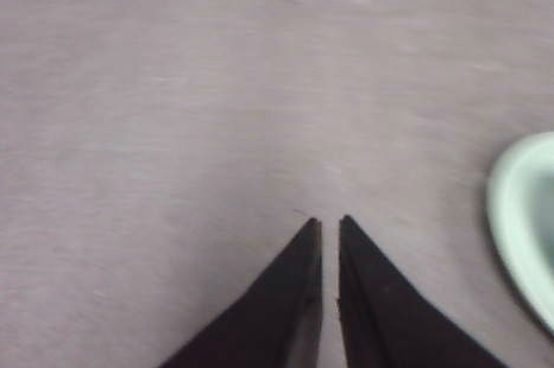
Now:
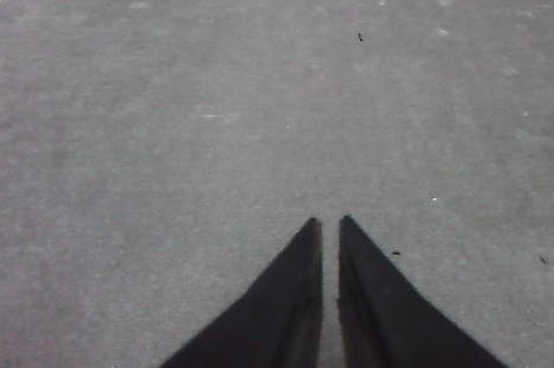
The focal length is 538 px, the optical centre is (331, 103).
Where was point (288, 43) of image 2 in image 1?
[226, 2]
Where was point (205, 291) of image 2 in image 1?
[164, 240]
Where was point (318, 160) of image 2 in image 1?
[249, 130]
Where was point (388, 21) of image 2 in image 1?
out of view
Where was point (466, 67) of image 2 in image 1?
[376, 41]
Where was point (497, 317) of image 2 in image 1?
hidden
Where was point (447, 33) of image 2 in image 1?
[366, 2]
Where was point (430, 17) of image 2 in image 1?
out of view
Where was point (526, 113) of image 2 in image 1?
[415, 92]
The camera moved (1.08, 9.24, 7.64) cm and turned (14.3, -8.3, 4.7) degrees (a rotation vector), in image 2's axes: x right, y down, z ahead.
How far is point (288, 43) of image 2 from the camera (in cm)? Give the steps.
Same point in image 1: (226, 2)
Lens distortion: small
Corrected for the turn = (226, 2) rotated by (-14.3, 8.3, -4.7) degrees = (304, 144)
Parallax in y = 144 − 43 = 101 px
Pixels from centre = 144 − 103 = 41 px
Depth = (focal length × move down − pixels from centre × move ahead) ÷ parallax = (538 × 9.24 − 41 × 7.64) ÷ 101 = (4971.12 − 313.24) ÷ 101 = 4657.88 ÷ 101 = 46.1 cm
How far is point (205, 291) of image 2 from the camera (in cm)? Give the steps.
Same point in image 1: (164, 240)
Lens distortion: small
Corrected for the turn = (164, 240) rotated by (-14.3, 8.3, -4.7) degrees = (252, 400)
Parallax in y = 400 − 291 = 109 px
Pixels from centre = 400 − 103 = 297 px
Depth = (focal length × move down − pixels from centre × move ahead) ÷ parallax = (538 × 9.24 − 297 × 7.64) ÷ 109 = (4971.12 − 2269.08) ÷ 109 = 2702.04 ÷ 109 = 24.8 cm
